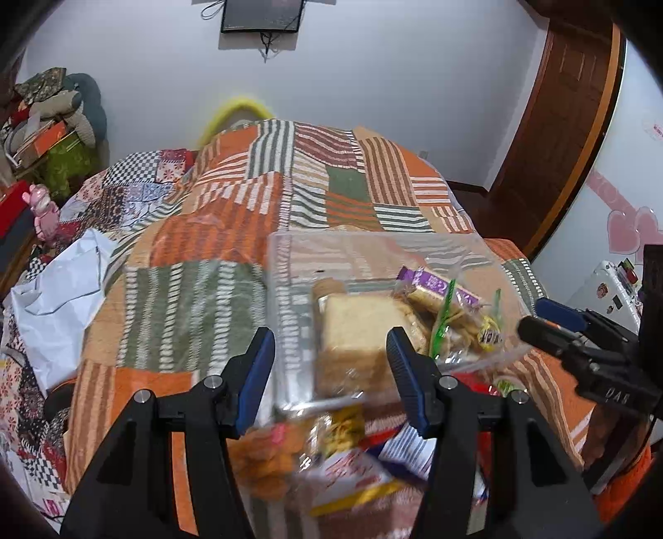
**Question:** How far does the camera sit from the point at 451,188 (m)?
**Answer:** ~2.0 m.

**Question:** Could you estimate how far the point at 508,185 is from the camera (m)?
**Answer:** ~1.8 m.

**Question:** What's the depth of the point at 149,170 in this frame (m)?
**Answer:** ~0.7 m.

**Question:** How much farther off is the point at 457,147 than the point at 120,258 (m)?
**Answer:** ~1.5 m.

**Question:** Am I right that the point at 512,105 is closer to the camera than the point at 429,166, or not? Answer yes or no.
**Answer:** No.

